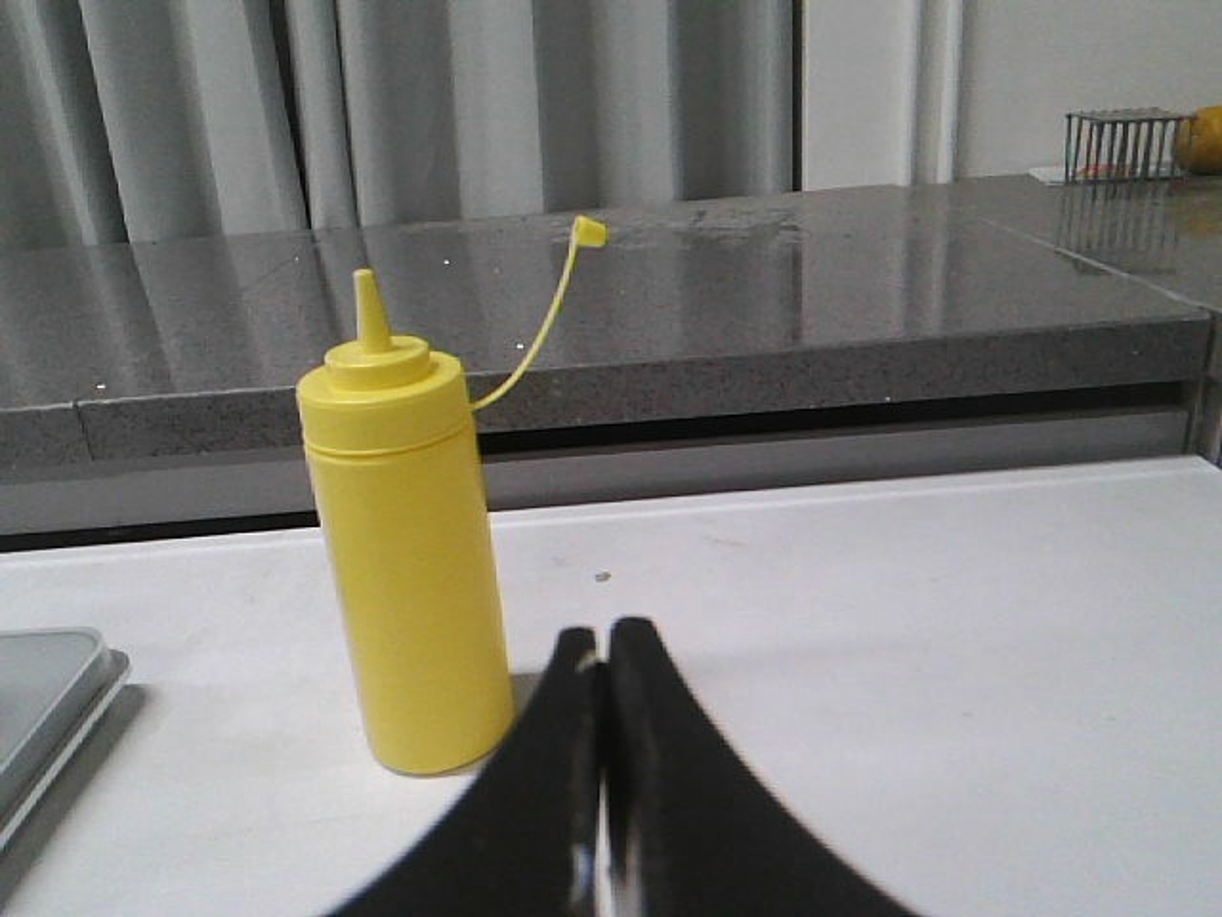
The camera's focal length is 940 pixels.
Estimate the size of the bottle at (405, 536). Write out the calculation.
Actual size ~ 20.1 cm
Edges: (364, 269), (441, 770)
Size in the image = sqrt((441 - 364)**2 + (770 - 269)**2) = 507 px
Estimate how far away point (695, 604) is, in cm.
48.6
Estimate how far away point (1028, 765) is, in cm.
36.4
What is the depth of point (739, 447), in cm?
59.5
